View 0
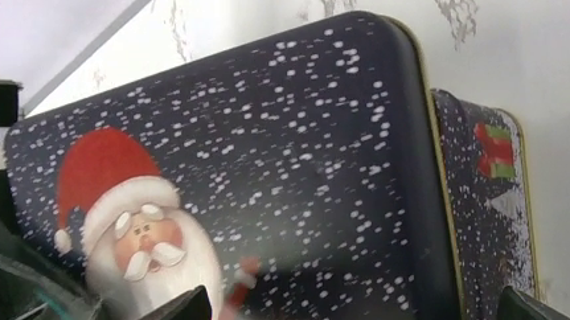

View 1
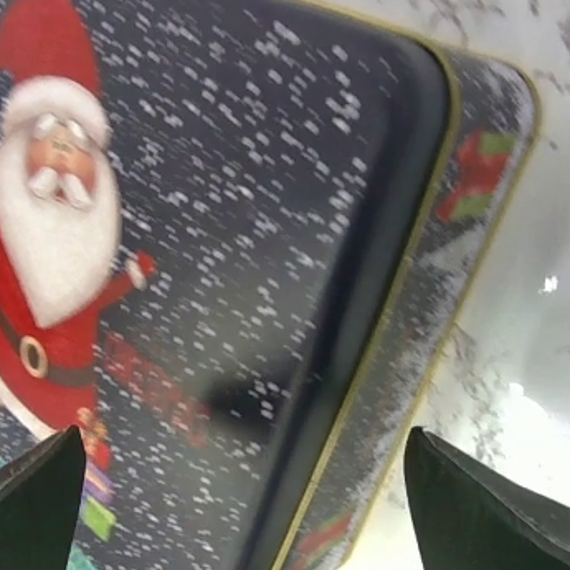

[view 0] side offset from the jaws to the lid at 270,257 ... left 2.3 cm
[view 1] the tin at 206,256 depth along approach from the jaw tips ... 2.9 cm
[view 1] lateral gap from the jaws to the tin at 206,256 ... left 0.8 cm
